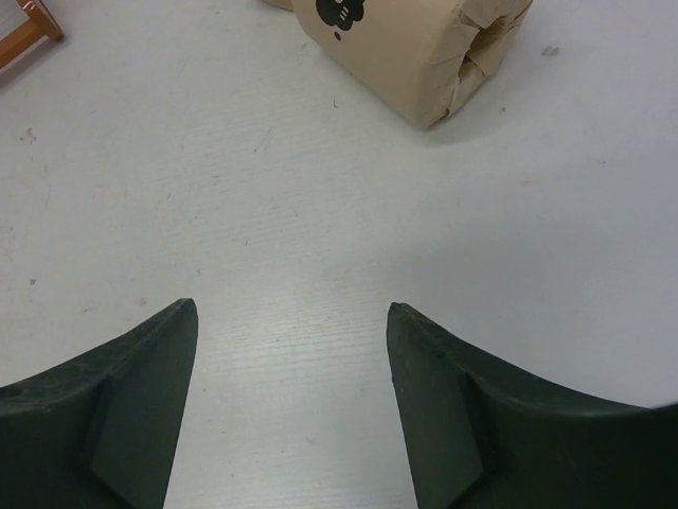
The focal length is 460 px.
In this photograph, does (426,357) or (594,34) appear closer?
(426,357)

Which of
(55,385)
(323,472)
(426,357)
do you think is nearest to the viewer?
(55,385)

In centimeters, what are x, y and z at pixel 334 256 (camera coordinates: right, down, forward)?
(-0.4, 0.1, 29.6)

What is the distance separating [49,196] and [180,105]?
0.125 metres

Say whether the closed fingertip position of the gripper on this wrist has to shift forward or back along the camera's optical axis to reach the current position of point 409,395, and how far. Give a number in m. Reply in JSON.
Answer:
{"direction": "back", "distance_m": 0.027}

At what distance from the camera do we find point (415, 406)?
0.378 feet

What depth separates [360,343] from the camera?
0.280 metres

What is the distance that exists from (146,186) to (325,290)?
15.7 centimetres

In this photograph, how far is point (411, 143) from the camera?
31.1 centimetres

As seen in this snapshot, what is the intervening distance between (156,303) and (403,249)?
168mm

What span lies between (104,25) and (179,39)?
7.8 cm

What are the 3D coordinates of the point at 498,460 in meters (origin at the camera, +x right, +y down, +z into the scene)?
(0.023, 0.030, 0.070)

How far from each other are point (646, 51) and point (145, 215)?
351mm

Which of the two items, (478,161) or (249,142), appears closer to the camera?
(478,161)

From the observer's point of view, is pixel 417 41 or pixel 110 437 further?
pixel 417 41

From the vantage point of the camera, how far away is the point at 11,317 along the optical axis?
1.030 ft

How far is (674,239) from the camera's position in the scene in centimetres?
27.4

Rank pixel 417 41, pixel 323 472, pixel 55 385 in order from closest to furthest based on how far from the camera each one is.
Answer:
pixel 55 385
pixel 417 41
pixel 323 472

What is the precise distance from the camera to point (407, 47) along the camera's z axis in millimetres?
237

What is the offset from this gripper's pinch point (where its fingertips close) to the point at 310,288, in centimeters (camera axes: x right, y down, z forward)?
(-0.2, 0.4, 14.4)

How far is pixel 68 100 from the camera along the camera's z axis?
0.361m

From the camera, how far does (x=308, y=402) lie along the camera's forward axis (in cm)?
27.4

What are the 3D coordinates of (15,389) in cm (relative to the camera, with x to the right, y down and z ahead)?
(-5.6, 2.3, 7.4)

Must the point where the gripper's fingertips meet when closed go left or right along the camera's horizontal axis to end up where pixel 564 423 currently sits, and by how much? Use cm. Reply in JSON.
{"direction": "right", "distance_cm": 4.1}

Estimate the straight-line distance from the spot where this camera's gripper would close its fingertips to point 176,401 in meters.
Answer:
0.045

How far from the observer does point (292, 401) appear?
0.275 metres

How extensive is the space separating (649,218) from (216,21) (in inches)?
13.18
